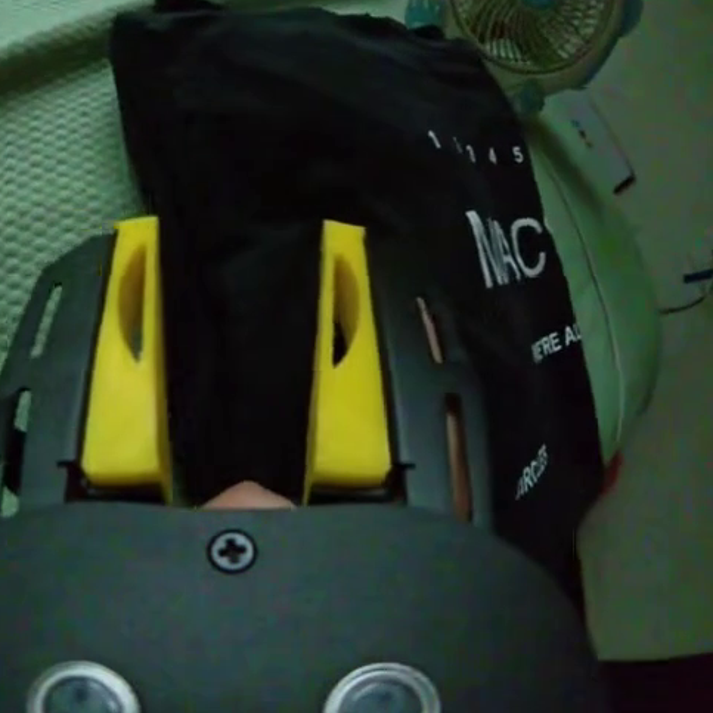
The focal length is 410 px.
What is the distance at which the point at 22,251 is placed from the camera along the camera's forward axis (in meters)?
0.13

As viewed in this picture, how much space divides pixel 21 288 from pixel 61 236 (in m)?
0.03

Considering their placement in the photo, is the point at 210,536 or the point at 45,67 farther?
the point at 45,67

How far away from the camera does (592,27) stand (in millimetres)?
364

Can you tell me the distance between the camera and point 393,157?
0.18m

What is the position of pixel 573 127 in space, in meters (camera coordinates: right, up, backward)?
(0.419, 0.372, -0.635)

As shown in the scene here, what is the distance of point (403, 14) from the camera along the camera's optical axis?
38.0 centimetres

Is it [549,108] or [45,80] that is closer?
[45,80]

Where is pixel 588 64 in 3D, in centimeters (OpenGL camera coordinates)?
(31.7, 32.5, -39.7)

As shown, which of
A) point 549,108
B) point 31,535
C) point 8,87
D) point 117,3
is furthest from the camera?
point 549,108

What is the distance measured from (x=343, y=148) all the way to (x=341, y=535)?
16.1cm

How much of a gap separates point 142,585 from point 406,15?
1.770 feet

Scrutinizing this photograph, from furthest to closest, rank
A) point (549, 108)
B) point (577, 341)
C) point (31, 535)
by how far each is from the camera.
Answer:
point (549, 108) → point (577, 341) → point (31, 535)

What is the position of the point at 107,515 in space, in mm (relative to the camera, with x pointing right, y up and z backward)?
(-32, -24, -49)

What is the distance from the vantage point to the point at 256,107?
0.485ft

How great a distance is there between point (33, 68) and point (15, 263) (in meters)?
0.11

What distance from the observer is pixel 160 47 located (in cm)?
13.3

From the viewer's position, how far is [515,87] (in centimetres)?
43.6

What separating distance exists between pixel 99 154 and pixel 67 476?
0.546ft

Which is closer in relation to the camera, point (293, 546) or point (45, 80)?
point (293, 546)

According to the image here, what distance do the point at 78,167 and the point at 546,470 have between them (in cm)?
30.1

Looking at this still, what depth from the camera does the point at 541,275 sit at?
10.57 inches

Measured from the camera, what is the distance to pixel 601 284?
1.670 ft
